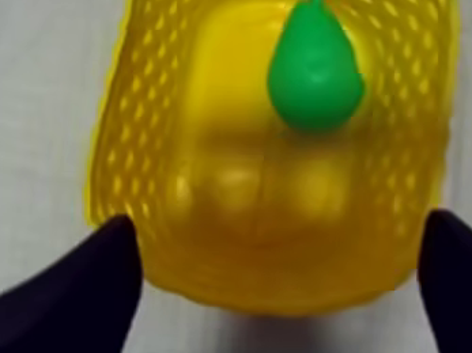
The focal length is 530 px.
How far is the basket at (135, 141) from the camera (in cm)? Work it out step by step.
Real size ~ 17.5 cm
Opposite edges: (109, 72), (446, 150)
Size in the image = sqrt((446 - 109)**2 + (150 - 72)**2) = 346 px
Depth = focal length * real size / size in the image = 530 * 17.5 / 346 = 26.8 cm
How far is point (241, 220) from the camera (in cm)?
33.7
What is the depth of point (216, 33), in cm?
35.6
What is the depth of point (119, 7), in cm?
35.9
